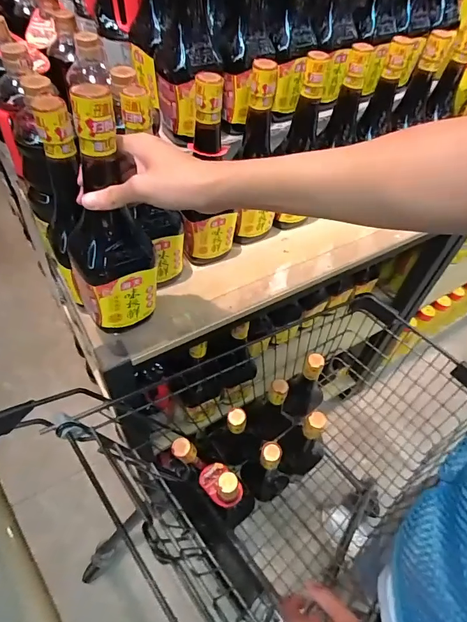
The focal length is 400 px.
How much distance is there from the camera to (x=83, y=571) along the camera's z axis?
1037mm

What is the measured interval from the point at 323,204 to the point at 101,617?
3.774 ft

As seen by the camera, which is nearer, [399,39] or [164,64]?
[164,64]

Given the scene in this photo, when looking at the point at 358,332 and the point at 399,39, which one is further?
the point at 358,332

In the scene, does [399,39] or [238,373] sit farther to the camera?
[238,373]

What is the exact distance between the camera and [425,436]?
90.4 cm

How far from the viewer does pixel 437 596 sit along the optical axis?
34.2 centimetres

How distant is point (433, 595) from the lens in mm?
343

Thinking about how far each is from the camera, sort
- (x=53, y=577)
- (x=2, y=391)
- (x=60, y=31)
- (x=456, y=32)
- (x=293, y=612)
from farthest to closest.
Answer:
(x=2, y=391)
(x=53, y=577)
(x=456, y=32)
(x=60, y=31)
(x=293, y=612)

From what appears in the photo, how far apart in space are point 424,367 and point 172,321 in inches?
21.82

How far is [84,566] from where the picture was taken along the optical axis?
1.051 meters

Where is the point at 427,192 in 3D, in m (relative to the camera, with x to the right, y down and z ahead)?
(0.150, -0.092, 0.306)

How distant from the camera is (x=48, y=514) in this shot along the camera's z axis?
1.098 m

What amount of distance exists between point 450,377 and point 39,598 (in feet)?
2.452

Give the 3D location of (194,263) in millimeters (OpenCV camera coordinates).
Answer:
(-63, -78, 647)

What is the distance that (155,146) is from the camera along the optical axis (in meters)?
0.365

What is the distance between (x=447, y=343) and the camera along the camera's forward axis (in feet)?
5.625

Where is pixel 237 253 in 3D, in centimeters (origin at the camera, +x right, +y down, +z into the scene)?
(0.7, -9.7, 67.5)

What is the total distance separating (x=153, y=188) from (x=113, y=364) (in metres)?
0.264

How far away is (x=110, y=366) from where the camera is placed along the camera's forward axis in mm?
520

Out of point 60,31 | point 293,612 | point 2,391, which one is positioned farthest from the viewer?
point 2,391

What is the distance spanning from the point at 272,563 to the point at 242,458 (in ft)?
0.712

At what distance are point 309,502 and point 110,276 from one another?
2.283 feet
